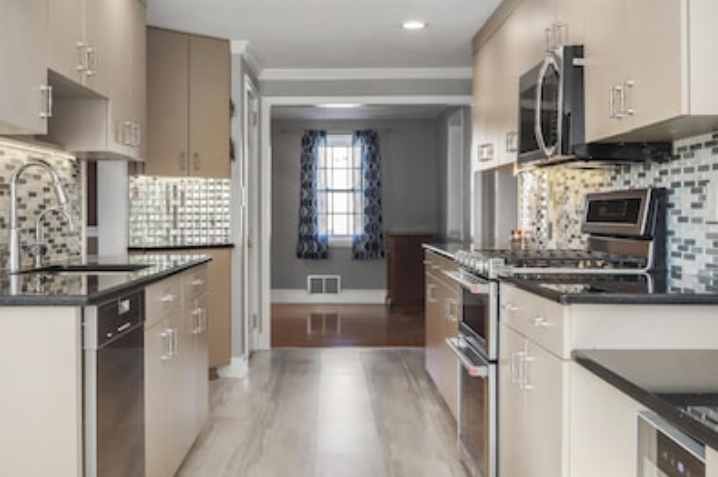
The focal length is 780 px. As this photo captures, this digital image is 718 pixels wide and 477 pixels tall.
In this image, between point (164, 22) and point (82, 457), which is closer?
point (82, 457)

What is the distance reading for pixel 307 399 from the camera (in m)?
4.68

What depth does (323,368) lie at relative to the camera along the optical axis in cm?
565

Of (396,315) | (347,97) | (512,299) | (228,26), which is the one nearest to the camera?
(512,299)

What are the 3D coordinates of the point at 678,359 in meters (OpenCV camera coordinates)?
(0.67, 0.26, 1.68)

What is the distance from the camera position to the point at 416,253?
30.9ft

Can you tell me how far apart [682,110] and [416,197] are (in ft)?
26.2

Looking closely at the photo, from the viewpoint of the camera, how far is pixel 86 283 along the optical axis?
2.40m

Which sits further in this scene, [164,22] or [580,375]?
[164,22]

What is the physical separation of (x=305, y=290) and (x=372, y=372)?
15.4 feet

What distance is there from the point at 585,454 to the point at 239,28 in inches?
145

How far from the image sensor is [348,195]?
33.1 feet

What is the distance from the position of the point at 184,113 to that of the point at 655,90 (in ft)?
11.8

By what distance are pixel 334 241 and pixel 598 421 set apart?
8120mm

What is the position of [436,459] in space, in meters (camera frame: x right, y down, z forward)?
(0.35, 1.00, 3.55)

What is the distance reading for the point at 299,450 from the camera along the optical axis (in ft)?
12.0

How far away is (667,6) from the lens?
7.11 feet

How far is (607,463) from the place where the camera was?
1.99m

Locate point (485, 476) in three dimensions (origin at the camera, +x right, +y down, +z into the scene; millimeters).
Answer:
(483, 911, 3005)

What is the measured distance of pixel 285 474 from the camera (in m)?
3.31

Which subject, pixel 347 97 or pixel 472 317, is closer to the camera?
pixel 472 317

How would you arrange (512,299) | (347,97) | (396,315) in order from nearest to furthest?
(512,299), (347,97), (396,315)

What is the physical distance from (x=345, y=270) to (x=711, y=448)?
9.02 meters
